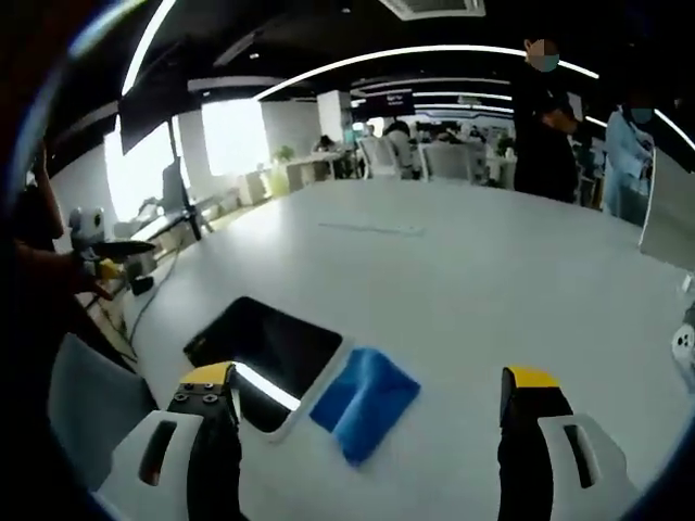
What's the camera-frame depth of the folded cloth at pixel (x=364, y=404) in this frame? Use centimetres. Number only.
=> 18.9
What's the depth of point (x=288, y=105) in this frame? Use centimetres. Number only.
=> 493.7
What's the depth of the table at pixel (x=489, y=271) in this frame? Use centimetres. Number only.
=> 37.0
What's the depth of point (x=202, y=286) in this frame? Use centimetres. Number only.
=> 44.0
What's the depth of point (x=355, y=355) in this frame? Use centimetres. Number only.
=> 25.5
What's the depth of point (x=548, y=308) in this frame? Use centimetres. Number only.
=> 26.5
